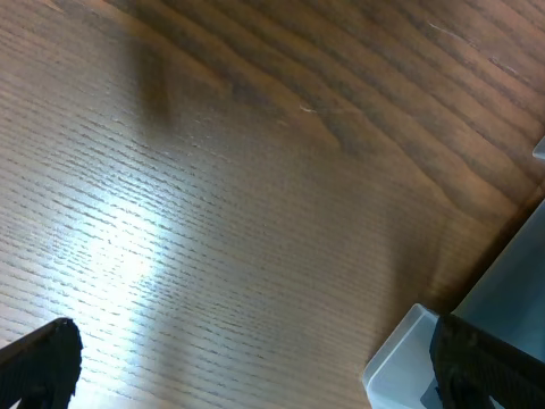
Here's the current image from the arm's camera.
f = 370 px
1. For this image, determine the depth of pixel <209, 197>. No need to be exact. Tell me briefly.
Around 18cm.
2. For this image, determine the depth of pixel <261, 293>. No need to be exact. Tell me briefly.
Around 20cm.
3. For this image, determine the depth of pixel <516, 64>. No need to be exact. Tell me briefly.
Around 19cm.
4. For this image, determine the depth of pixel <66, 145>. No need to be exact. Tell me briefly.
Around 16cm.
